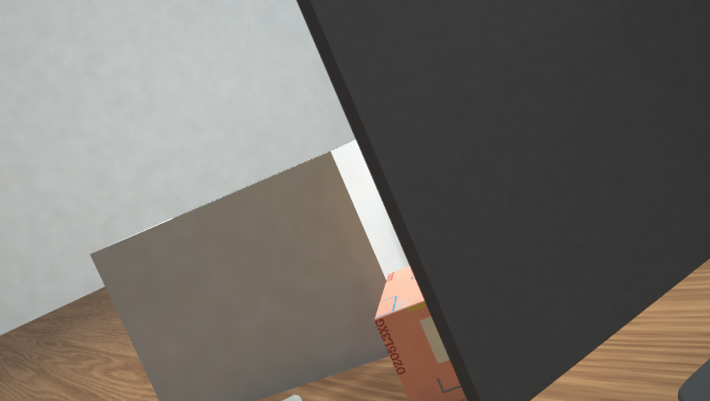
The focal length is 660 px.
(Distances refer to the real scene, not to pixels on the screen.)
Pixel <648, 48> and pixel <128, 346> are 53 inches apart.
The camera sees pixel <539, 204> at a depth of 10 inches.
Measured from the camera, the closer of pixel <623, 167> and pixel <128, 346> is pixel <623, 167>.
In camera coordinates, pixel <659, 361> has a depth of 18 inches.
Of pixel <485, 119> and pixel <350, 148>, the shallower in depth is pixel <485, 119>.
